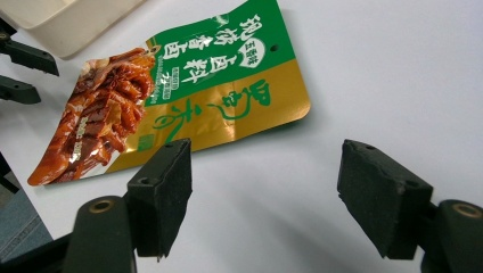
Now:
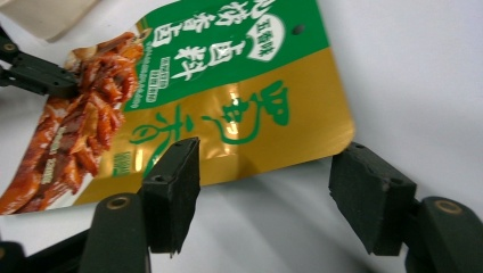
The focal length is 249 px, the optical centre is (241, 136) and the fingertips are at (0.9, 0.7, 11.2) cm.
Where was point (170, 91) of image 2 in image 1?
[181, 91]
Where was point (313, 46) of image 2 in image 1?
[285, 57]
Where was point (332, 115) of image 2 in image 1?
[296, 97]
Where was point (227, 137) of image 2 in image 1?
[226, 115]
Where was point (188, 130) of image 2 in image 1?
[197, 114]
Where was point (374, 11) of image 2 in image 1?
[326, 34]
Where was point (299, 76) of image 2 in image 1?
[276, 76]
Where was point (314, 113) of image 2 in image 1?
[287, 94]
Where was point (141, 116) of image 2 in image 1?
[160, 109]
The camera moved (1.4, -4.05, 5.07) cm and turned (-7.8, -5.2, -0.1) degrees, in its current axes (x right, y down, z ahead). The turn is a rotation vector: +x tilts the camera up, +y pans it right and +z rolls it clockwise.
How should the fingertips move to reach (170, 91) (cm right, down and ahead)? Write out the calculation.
Same point in image 1: (181, 91)
Lens distortion: small
Corrected for the turn = (181, 91) rotated by (7.8, 5.2, 0.1) degrees = (203, 56)
Parallax in y = 56 − 91 = -35 px
Pixels from centre = 56 − 136 = -80 px
Depth = (focal length × move down − pixels from centre × move ahead) ÷ parallax = (249 × (-4.05) − (-80) × 5.07) ÷ (-35) = (-1008.45 − (-405.6)) ÷ (-35) = -602.85 ÷ (-35) = 17.2 cm
Right of the camera = (x − centre x) × depth ÷ focal length = (170 − 241) × 17.2 ÷ 249 = -4.9 cm
Down from the camera = (y − centre y) × depth ÷ focal length = (91 − 136) × 17.2 ÷ 249 = -3.1 cm
From the fingertips = (right, down, depth) − fingertips = (-4.9, -3.1, 17.2) − (0.9, 0.7, 11.2) = (-5.8, -3.8, 6.0) cm
Between the fingers? no
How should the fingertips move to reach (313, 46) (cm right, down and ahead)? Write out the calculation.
Same point in image 1: (285, 57)
Lens distortion: small
Corrected for the turn = (285, 57) rotated by (7.8, 5.2, 0.1) degrees = (312, 16)
Parallax in y = 16 − 46 = -30 px
Pixels from centre = 16 − 136 = -120 px
Depth = (focal length × move down − pixels from centre × move ahead) ÷ parallax = (249 × (-4.05) − (-120) × 5.07) ÷ (-30) = (-1008.45 − (-608.4)) ÷ (-30) = -400.05 ÷ (-30) = 13.3 cm
Right of the camera = (x − centre x) × depth ÷ focal length = (313 − 241) × 13.3 ÷ 249 = 3.8 cm
Down from the camera = (y − centre y) × depth ÷ focal length = (46 − 136) × 13.3 ÷ 249 = -4.8 cm
From the fingertips = (right, down, depth) − fingertips = (3.8, -4.8, 13.3) − (0.9, 0.7, 11.2) = (2.9, -5.5, 2.1) cm
Between the fingers? no
